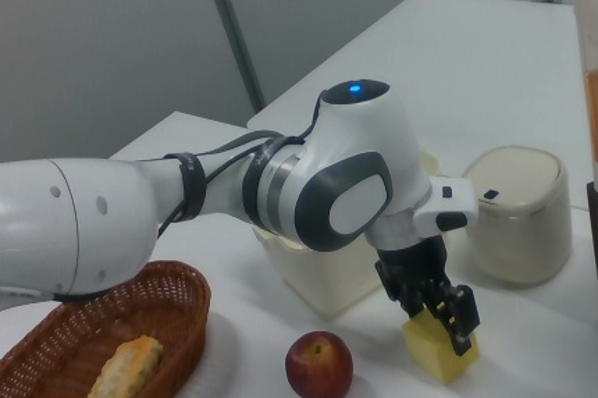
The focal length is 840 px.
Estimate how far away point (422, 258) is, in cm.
91.3
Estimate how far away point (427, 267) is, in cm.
92.1
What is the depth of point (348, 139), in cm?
81.1
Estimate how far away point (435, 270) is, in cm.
92.9
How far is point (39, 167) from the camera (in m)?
0.636
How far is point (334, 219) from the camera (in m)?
0.793
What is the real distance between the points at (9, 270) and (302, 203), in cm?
26.7
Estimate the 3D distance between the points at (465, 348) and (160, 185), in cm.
40.5
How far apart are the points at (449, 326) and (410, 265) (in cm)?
9.7
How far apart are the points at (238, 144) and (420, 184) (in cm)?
19.4
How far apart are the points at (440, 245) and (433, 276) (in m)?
0.034
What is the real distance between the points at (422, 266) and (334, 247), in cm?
13.9
